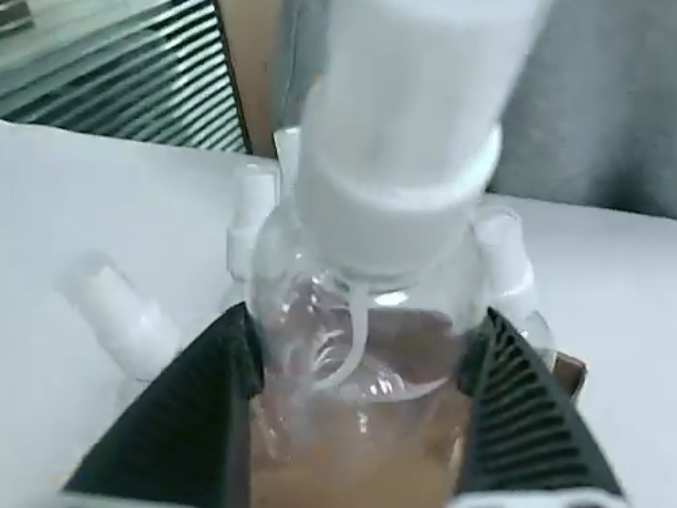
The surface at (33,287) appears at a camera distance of 44.4 centimeters.
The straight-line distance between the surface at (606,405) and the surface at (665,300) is 10.5 centimeters.
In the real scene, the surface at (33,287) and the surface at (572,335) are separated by 36.7 centimeters, point to point.
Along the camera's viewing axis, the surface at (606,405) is 31.9 centimeters out.
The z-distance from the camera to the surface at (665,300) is 38.2 centimeters.
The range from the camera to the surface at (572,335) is 36.5 centimeters.
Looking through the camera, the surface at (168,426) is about 9.7 centimeters away.
